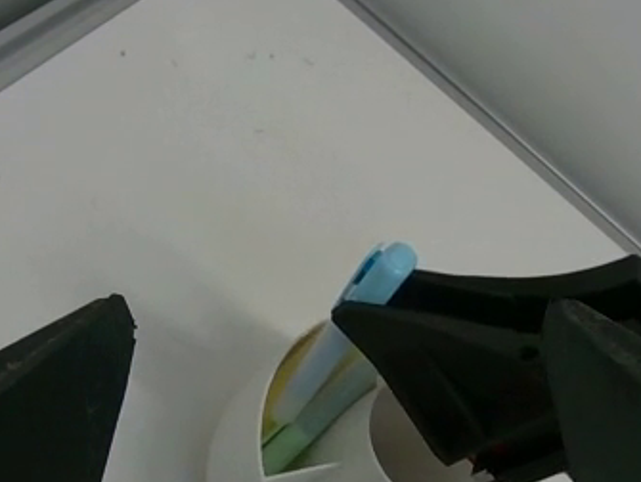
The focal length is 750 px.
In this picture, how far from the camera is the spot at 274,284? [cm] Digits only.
48.9

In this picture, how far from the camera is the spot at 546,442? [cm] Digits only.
29.4

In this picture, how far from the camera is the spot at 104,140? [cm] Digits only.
47.9

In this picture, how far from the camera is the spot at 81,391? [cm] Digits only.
12.8

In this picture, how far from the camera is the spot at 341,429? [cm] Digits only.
35.4

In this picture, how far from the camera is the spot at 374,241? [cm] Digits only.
54.5

